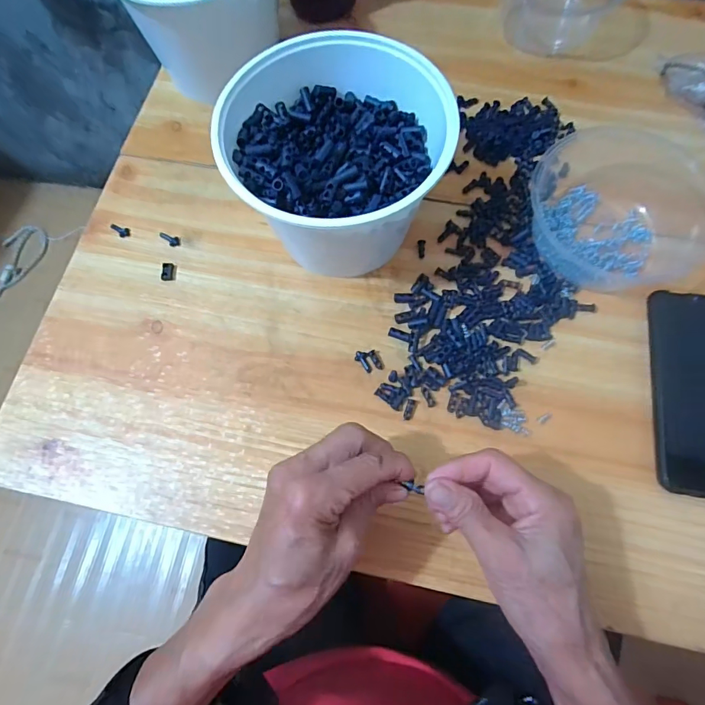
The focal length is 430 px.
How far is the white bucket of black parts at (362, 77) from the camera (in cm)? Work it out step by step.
Endpoints: (209, 137), (459, 137)
Real size ≈ 20.3 cm
Apparent size = 459 - 209 = 250 px
Distance from the camera = focal length · real size / apparent size = 430 · 20.3 / 250 = 34.9 cm
